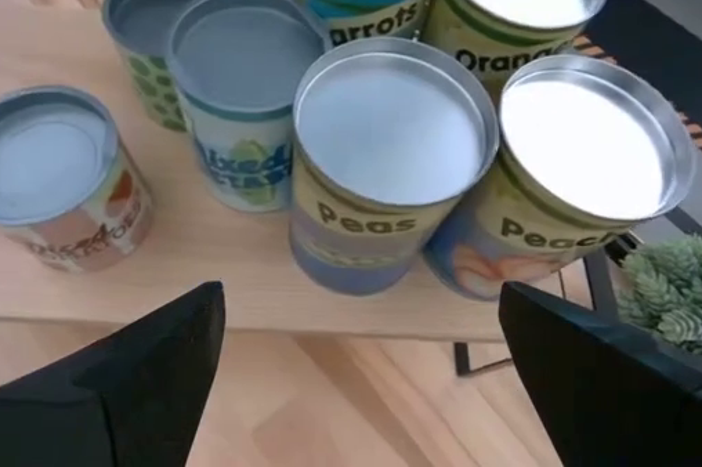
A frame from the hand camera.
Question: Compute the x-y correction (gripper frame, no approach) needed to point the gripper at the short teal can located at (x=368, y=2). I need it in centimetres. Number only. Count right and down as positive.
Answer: 1, -7

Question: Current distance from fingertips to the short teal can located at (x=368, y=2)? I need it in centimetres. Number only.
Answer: 12

